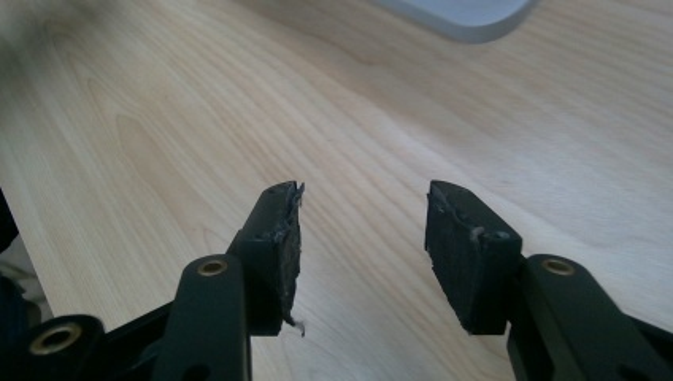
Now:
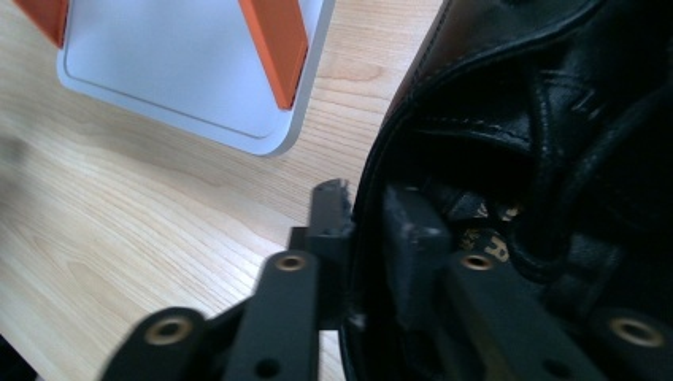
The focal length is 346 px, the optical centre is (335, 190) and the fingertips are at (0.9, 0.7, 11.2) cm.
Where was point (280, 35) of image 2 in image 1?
out of view
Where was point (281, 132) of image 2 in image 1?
[499, 13]
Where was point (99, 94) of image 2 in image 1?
out of view
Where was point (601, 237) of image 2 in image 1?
out of view
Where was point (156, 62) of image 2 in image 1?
out of view
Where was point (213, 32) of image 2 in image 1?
out of view
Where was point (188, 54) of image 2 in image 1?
out of view
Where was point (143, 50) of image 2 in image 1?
out of view
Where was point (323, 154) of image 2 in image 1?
[551, 53]
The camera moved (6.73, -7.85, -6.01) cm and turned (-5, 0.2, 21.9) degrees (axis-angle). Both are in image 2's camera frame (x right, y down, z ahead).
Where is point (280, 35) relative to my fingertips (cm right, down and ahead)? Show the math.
Match in image 1: out of view, so can't triangulate
Depth by eye ≈ 16.1 cm
Right of the camera = (x - centre x) · depth / focal length = (280 - 335) · 16.1 / 346 = -2.6 cm
Down from the camera = (y - centre y) · depth / focal length = (35 - 190) · 16.1 / 346 = -7.2 cm
Offset = (right, down, depth) - fingertips = (-2.6, -7.2, 16.1) - (0.9, 0.7, 11.2) = (-3.5, -7.9, 4.9) cm
Is that point where the fingertips would close? no
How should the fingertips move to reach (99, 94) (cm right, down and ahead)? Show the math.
Match in image 1: out of view, so can't triangulate
Depth by eye ≈ 26.7 cm
Right of the camera ≈ -18.4 cm
Down from the camera ≈ -7.5 cm
Offset = (right, down, depth) - fingertips = (-18.4, -7.5, 26.7) - (0.9, 0.7, 11.2) = (-19.3, -8.2, 15.5) cm
Is that point where the fingertips would close? no
